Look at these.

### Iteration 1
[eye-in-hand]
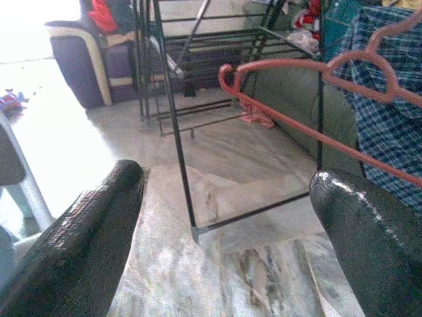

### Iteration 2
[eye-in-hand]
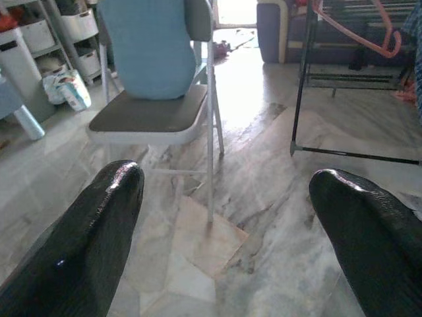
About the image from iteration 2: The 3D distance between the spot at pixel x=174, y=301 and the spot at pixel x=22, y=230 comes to 27 inches.
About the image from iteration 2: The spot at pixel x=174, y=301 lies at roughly 31 inches from the camera.
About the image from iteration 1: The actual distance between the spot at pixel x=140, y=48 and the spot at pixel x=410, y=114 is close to 37 inches.
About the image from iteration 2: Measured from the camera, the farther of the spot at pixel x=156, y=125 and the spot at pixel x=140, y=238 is the spot at pixel x=140, y=238.
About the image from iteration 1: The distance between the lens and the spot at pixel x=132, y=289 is 31 inches.
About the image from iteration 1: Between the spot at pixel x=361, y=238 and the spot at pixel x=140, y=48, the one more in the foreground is the spot at pixel x=361, y=238.
